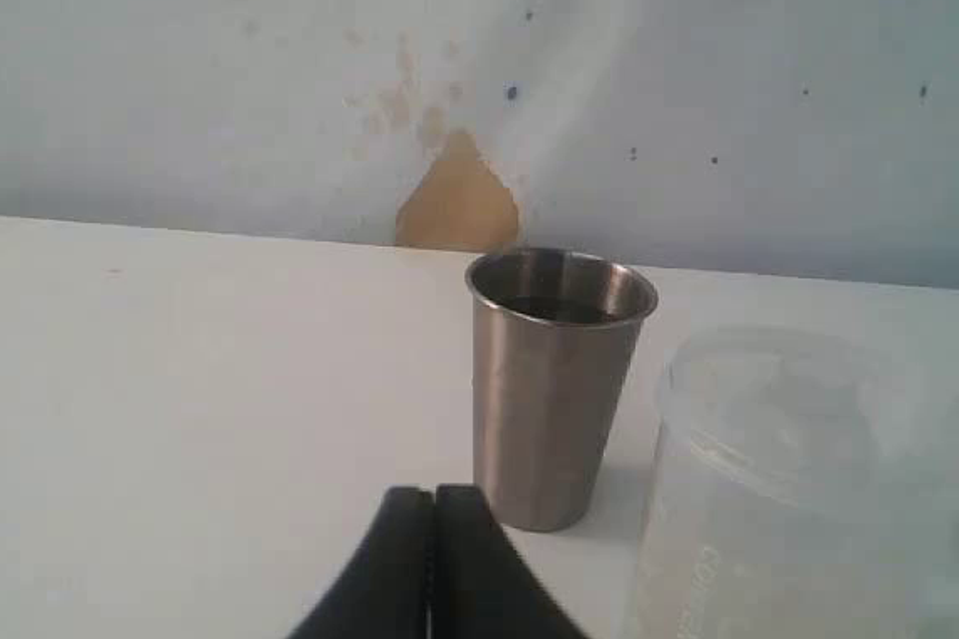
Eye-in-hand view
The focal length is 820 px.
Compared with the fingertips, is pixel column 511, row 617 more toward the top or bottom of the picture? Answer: bottom
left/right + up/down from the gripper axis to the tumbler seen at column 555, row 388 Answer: 58 millimetres right, 87 millimetres down
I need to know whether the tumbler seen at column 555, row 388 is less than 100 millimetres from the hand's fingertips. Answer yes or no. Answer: no
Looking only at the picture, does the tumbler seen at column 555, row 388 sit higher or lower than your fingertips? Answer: higher
